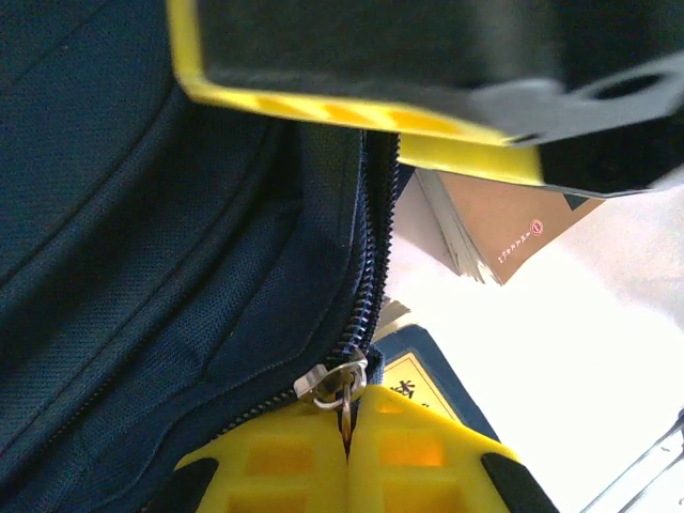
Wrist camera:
[INFO] the spot at x=246, y=82 depth estimate: 4 cm
[INFO] dist the spot at x=552, y=367 to the spot at x=436, y=360: 11 cm
[INFO] larger camera distance the spot at x=486, y=391 or the spot at x=436, y=360: the spot at x=486, y=391
[INFO] the spot at x=550, y=431 z-depth: 27 cm
[INFO] the spot at x=172, y=301 / the spot at x=486, y=391 distance: 21 cm
